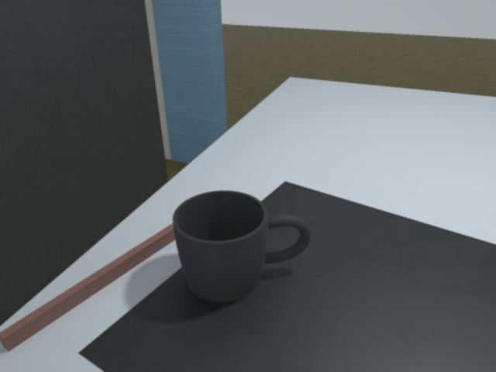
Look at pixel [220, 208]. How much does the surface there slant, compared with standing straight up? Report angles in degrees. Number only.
2
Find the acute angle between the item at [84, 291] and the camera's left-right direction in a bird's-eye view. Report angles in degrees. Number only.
52
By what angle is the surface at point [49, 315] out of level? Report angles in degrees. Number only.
89
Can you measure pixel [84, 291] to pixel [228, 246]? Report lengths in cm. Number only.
13.6
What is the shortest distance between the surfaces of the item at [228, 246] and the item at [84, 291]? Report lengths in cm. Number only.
3.9
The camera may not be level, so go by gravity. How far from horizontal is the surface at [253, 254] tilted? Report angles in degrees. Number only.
88
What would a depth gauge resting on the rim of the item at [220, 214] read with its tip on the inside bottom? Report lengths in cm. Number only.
6.1
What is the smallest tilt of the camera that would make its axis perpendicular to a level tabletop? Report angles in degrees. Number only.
60
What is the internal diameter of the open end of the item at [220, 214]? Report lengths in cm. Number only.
7.3
